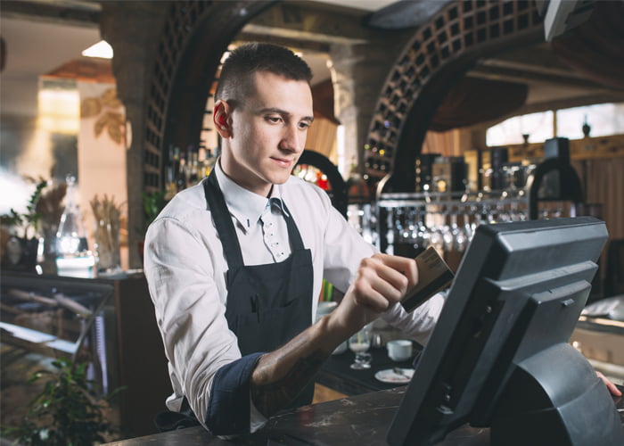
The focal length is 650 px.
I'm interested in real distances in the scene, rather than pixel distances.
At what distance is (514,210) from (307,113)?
2.42 meters

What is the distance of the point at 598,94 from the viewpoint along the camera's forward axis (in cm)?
1062

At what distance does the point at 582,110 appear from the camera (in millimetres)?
10992

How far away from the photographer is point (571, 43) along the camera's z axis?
4.33 meters

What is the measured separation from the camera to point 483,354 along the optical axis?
75cm

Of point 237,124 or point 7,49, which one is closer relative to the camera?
point 237,124

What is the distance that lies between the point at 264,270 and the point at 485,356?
0.79 meters

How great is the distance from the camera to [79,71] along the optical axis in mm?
8977

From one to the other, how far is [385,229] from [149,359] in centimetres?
172

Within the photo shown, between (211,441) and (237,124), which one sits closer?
(211,441)

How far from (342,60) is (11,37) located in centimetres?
374

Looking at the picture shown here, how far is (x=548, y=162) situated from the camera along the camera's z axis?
10.4ft

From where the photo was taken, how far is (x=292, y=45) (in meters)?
7.51

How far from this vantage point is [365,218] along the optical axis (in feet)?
13.8

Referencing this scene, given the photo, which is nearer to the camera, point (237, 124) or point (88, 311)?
point (237, 124)

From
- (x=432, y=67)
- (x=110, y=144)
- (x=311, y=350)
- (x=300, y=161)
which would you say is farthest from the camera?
(x=110, y=144)

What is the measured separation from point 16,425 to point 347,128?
4.60 m

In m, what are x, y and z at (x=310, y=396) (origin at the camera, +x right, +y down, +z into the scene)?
(0.00, 0.44, 1.64)

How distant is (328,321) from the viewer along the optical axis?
1.01 meters

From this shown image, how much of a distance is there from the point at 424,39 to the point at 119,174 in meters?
5.08

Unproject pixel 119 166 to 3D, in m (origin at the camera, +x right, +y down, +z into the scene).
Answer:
(-2.71, -0.80, 9.14)

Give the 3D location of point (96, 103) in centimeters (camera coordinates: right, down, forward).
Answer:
(-299, -167, 902)

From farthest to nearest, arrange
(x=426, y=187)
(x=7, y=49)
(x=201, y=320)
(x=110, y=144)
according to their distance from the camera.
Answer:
(x=110, y=144) → (x=7, y=49) → (x=426, y=187) → (x=201, y=320)
